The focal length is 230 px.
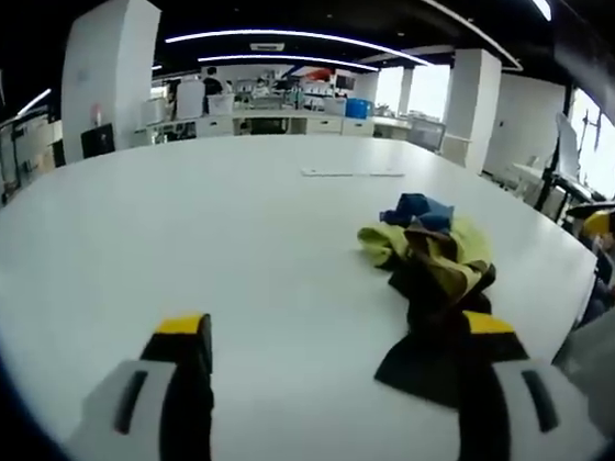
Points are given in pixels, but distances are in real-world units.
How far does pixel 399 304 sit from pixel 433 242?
0.076 m

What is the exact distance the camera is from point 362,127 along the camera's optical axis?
242.1 cm

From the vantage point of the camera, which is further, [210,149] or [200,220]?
[210,149]

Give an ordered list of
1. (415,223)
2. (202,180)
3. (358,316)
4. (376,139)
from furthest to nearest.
(376,139) > (202,180) > (415,223) > (358,316)

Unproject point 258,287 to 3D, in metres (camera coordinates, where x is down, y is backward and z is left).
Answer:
(0.061, -0.243, 0.054)

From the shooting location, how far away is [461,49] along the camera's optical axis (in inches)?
109.31

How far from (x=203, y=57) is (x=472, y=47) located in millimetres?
6784

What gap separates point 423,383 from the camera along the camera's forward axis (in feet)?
0.475

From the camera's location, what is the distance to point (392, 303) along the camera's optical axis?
0.227 m

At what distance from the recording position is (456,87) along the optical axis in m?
3.283

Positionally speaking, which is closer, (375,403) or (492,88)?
(375,403)

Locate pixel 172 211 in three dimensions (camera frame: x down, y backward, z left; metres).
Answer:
(-0.032, -0.371, 0.247)

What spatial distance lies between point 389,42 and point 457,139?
3.331 meters

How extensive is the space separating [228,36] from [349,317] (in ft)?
20.890

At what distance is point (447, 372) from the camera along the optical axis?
14.9cm

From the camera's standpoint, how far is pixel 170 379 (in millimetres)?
57

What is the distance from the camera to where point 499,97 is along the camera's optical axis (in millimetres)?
3115

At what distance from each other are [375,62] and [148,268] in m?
7.899

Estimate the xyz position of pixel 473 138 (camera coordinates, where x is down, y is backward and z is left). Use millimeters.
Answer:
(-1715, -3273, -3093)

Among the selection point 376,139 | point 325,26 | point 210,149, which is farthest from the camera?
point 325,26

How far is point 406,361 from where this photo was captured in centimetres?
16.5

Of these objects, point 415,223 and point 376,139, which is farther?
point 376,139

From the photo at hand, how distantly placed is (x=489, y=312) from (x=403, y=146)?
103.4 centimetres
